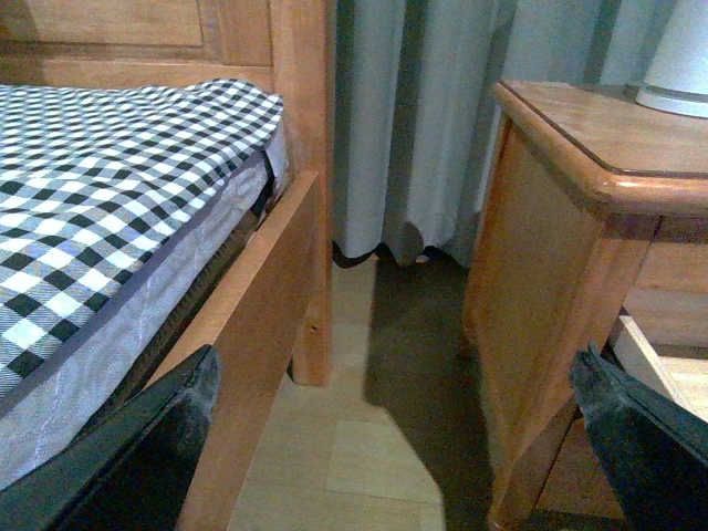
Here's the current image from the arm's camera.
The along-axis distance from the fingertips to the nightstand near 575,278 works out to 229 millimetres.
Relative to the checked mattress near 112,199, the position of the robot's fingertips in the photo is lower.
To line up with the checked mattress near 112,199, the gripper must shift left.
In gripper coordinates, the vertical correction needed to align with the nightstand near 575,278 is 114 millimetres down.
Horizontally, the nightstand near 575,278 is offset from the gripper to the right.
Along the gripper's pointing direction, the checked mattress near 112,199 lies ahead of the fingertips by 149 millimetres.
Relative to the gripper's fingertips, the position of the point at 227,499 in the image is lower.
